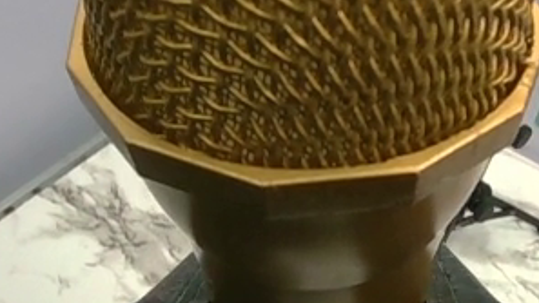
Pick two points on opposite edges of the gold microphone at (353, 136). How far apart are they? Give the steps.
Actual size ≈ 4.5 cm
Opposite edges: (111, 136), (512, 136)
Size in the image = 512 − 111 = 401 px
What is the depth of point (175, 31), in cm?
6.8
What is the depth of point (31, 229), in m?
0.60
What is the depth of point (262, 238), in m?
0.08
